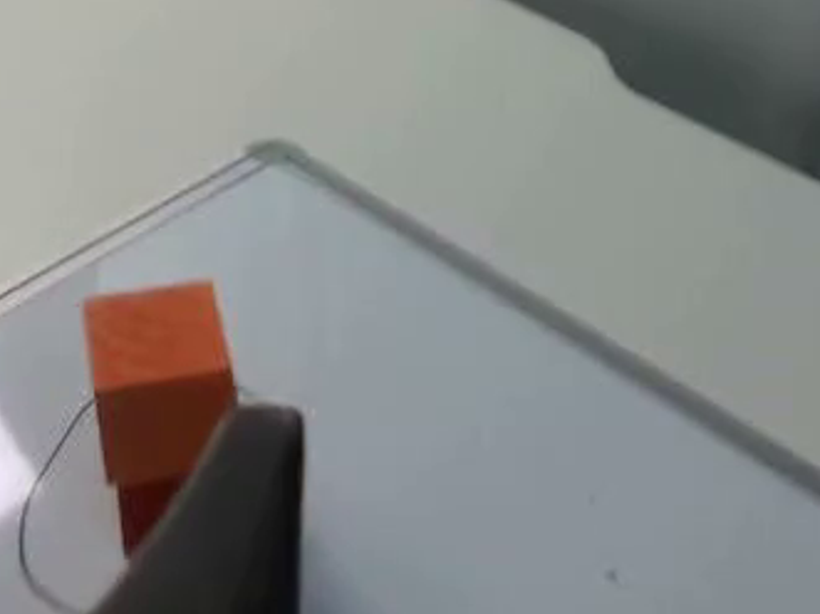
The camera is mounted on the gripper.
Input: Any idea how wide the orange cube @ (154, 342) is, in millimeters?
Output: 48mm
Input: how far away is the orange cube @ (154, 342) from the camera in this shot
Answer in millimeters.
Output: 539mm
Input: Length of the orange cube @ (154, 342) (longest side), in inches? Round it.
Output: 3in
